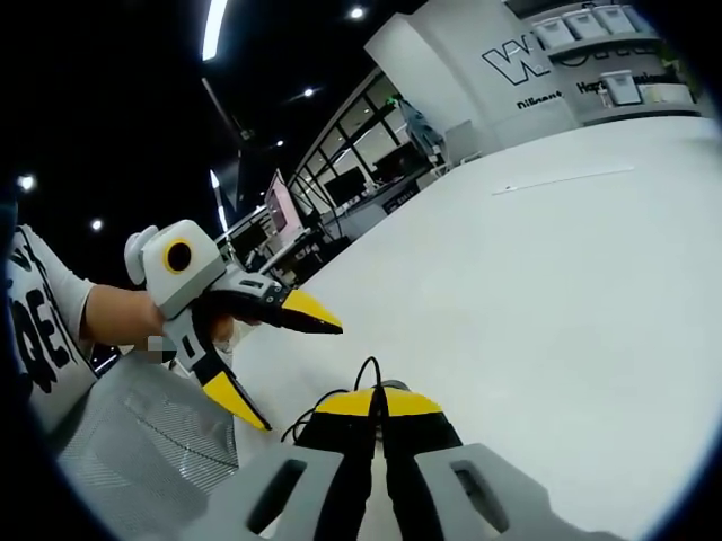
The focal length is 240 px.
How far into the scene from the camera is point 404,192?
2.195 meters

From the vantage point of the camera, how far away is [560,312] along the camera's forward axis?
0.427 feet

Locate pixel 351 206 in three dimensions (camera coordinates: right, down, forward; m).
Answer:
(-0.219, -0.747, 2.480)

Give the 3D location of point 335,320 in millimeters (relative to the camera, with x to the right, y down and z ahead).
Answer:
(-27, 32, 172)

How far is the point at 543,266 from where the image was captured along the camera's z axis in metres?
0.179

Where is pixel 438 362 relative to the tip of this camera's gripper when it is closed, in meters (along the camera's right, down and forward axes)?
(0.047, 0.004, 0.045)

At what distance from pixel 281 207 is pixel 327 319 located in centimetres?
79.8

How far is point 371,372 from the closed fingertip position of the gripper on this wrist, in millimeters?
83

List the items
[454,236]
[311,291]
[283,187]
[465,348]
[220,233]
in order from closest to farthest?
1. [465,348]
2. [454,236]
3. [311,291]
4. [283,187]
5. [220,233]

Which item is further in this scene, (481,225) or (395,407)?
(481,225)

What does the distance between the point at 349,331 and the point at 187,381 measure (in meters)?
0.278

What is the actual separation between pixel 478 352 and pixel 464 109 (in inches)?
94.19

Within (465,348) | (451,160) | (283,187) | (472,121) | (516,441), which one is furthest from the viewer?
(451,160)

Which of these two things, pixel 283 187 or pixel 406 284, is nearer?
pixel 406 284

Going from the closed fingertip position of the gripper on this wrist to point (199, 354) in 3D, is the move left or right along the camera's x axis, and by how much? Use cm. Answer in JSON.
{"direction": "left", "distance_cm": 13.7}

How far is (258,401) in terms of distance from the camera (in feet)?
0.845

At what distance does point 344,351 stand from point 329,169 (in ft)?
15.184

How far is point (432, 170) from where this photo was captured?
2.187 metres

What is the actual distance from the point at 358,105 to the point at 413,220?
11.760ft

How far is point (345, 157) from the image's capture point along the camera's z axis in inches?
155.19

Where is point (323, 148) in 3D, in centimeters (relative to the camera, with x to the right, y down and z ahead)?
(-93.6, -247.0, 406.1)

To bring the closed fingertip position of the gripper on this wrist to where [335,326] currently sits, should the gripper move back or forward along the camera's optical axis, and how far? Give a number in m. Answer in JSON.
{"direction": "forward", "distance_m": 0.045}

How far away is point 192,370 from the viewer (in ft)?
0.443

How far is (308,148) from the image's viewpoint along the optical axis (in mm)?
4005

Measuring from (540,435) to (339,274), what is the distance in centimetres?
51.4

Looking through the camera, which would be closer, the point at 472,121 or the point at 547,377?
the point at 547,377

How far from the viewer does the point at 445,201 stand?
23.06 inches
